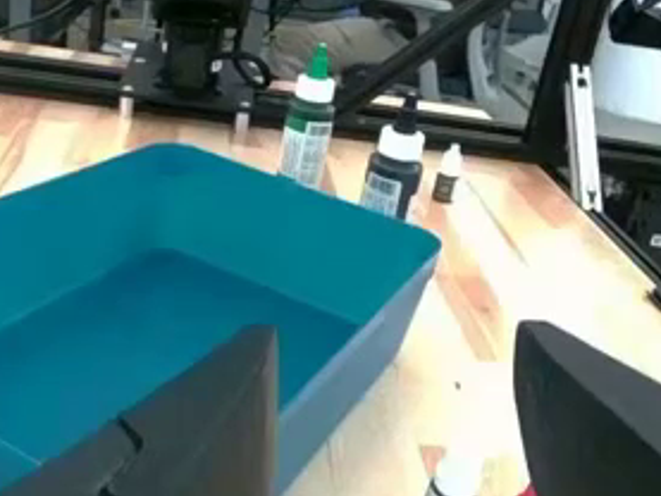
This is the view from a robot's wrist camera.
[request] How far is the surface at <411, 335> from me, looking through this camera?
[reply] approx. 18.0 inches
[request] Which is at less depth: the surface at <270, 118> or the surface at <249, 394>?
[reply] the surface at <249, 394>
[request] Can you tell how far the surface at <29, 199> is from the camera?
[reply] approx. 14.9 inches
